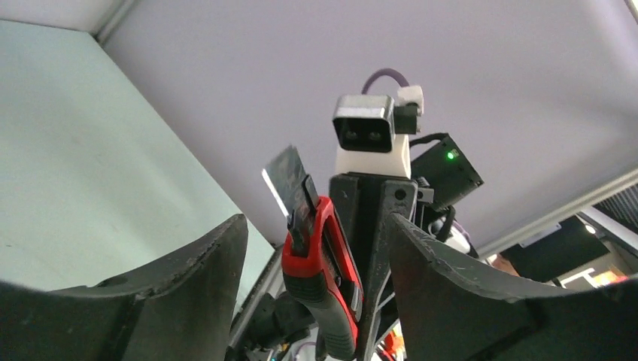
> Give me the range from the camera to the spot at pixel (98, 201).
Around 21.4 in.
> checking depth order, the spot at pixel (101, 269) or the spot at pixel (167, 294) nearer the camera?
The spot at pixel (167, 294).
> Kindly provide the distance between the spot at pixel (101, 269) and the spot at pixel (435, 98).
Around 28.9 in.
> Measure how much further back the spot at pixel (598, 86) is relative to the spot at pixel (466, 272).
Around 24.0 in.
